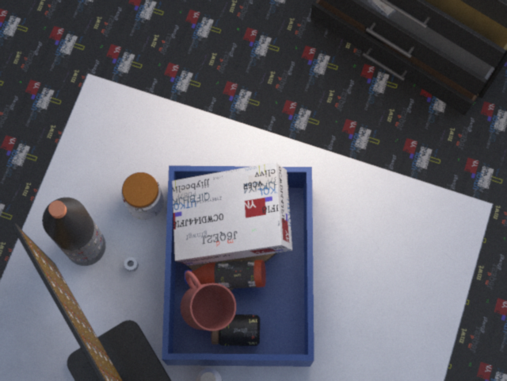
The camera is separated from the mug at (207, 305) by 1.88 m.
Along the camera's viewing axis, the bottle at (232, 274) is 1.88 m out.
From the viewpoint of this photo, the spot at pixel (140, 114) is 2.08 m away.
The depth of the spot at pixel (338, 124) minus the depth of the spot at pixel (296, 274) comes out to 1.06 m.
